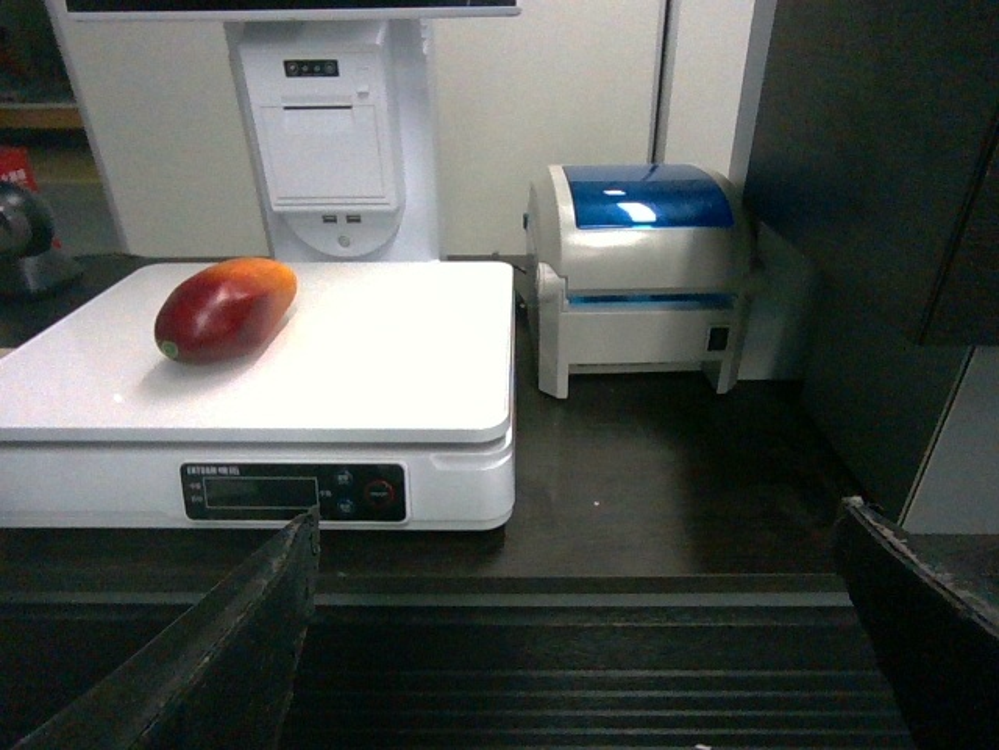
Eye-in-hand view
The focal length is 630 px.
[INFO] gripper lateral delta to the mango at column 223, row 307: 0.193 m left
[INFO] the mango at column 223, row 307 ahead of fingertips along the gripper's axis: 0.286 m
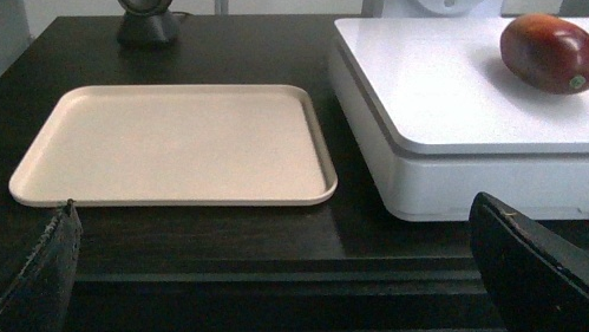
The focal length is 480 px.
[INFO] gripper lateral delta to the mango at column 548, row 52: 0.255 m right
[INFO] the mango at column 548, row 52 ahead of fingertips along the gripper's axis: 0.285 m
